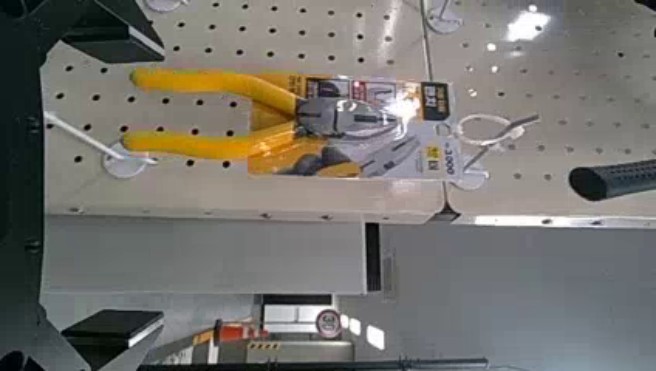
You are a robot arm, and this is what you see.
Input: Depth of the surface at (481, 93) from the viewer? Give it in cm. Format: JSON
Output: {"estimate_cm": 32.4}
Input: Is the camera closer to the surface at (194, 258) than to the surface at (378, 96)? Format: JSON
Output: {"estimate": false}
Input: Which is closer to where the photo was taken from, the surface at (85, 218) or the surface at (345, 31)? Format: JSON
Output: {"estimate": "surface at (85, 218)"}
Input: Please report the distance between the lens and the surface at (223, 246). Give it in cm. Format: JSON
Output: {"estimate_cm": 28.3}
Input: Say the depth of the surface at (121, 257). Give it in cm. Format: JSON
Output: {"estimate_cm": 27.5}
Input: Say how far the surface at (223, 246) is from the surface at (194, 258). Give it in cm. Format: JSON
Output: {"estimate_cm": 2.6}
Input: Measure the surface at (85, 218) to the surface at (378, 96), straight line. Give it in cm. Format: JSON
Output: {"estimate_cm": 26.0}
